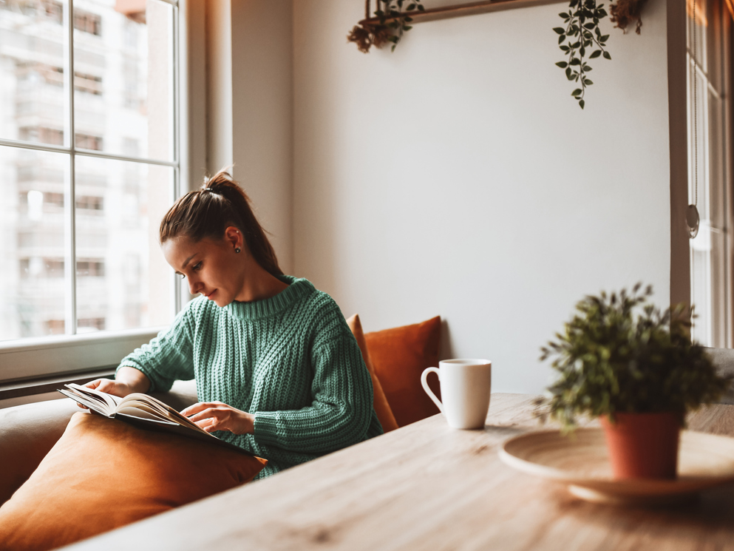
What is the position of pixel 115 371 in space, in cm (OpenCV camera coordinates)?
(-67, 26, 192)

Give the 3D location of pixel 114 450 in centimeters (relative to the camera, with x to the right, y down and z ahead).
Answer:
(-46, 32, 132)

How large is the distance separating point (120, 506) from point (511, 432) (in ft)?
2.15

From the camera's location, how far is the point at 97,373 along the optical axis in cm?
192

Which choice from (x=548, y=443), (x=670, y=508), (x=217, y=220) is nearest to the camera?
(x=670, y=508)

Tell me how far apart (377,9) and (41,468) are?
1.81m

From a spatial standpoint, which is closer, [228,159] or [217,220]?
[217,220]

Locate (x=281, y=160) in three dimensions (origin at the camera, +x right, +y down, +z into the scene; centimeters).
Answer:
(-31, -41, 260)

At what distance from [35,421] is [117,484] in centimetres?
35

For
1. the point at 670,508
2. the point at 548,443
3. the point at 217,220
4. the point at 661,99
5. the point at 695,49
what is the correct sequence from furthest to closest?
the point at 695,49, the point at 661,99, the point at 217,220, the point at 548,443, the point at 670,508

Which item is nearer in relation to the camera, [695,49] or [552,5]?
[552,5]

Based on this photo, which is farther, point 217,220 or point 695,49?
point 695,49

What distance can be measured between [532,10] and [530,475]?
1.80m

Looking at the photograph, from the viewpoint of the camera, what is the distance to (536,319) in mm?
2282

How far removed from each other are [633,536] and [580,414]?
121 millimetres

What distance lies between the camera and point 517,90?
2.30 m

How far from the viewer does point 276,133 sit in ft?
8.43

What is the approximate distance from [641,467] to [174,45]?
6.66ft

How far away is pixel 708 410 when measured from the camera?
1.28 m

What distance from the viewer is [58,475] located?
4.18 ft

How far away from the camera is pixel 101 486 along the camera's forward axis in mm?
1236

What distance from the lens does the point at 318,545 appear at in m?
0.63

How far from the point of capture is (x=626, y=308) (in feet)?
2.37
